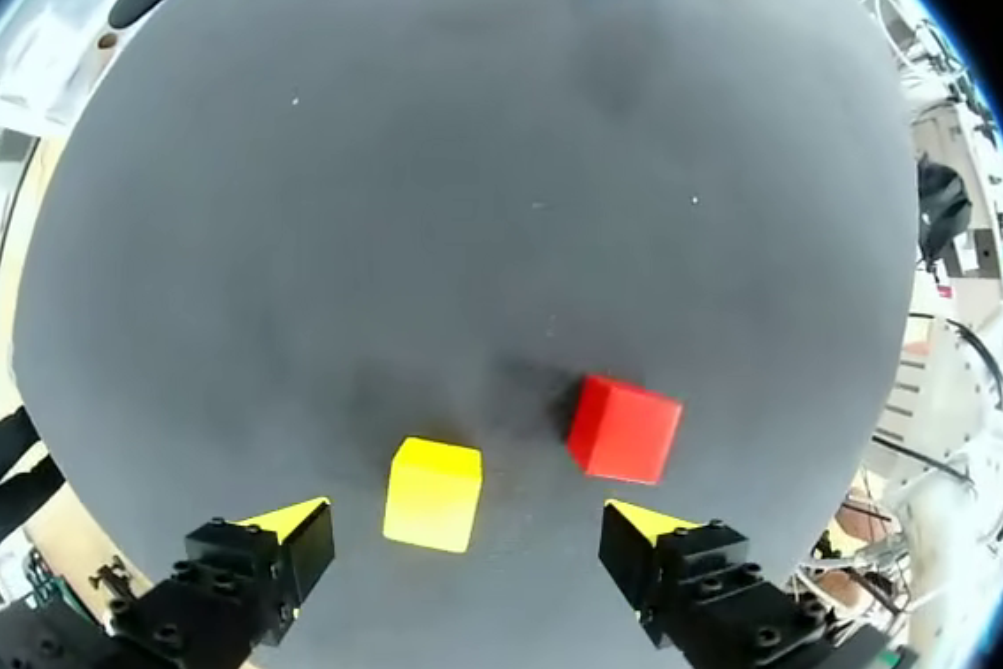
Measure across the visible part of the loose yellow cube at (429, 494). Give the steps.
Physical size ≈ 3.0 cm
Endpoints: (388, 486), (478, 504)
Size in the image = √((478 − 388)² + (504 − 486)²) = 92 px
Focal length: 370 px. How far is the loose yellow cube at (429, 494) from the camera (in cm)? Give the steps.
Distance from the camera = focal length × physical size ÷ size in the image = 370 × 3.0 ÷ 92 = 12.1 cm
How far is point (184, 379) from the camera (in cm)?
14.6
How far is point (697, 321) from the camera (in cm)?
13.7
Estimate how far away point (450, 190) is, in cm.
13.4
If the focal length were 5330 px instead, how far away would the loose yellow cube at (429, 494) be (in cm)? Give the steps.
Distance from the camera = focal length × physical size ÷ size in the image = 5330 × 3.0 ÷ 92 = 173.8 cm
